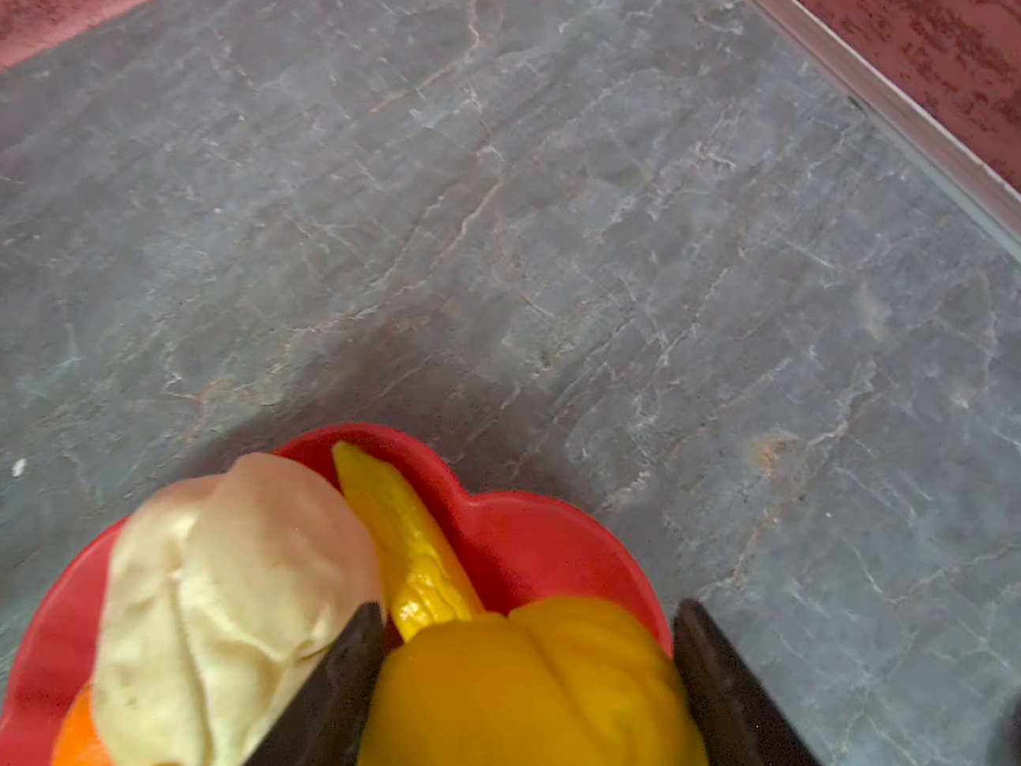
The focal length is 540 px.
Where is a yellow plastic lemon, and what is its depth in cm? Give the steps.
Pixel: (536, 719)
Opposite edges: (371, 709), (687, 709)
Apparent size = 687 - 371 = 316 px
Physical size ≈ 4.7 cm
Depth = focal length * physical size / apparent size = 540 * 4.7 / 316 = 8.0 cm
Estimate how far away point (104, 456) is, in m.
0.25
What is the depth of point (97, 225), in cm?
30.6
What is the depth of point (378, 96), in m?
0.32
